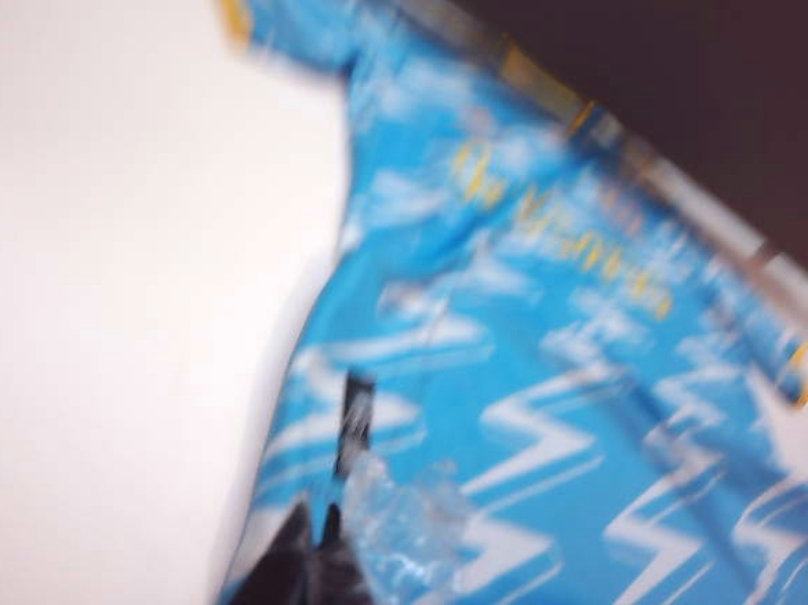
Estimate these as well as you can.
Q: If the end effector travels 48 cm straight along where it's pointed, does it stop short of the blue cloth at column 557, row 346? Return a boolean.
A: False
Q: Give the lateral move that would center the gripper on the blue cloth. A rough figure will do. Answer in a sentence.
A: The lateral shift required before the jaws line up with the blue cloth is 13 cm to the right.
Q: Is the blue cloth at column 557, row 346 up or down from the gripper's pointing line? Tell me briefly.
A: Go down.
